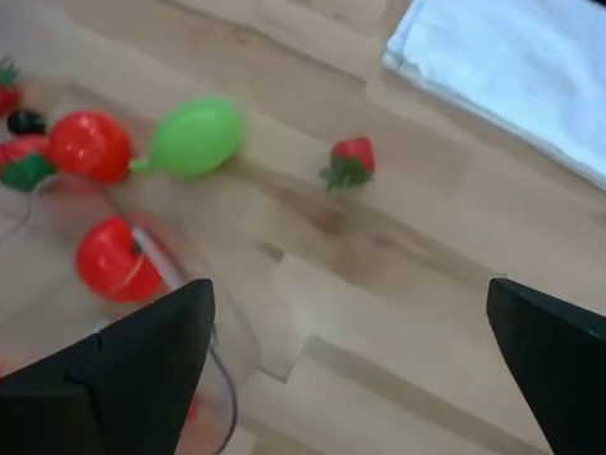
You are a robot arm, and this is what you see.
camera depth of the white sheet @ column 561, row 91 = 29.1 centimeters.
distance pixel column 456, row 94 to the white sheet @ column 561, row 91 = 7.7 centimeters.
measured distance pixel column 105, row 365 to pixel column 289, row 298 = 25.0 centimeters.
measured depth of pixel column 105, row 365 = 6.2 centimeters.
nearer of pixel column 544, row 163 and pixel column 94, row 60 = Pixel column 544, row 163.
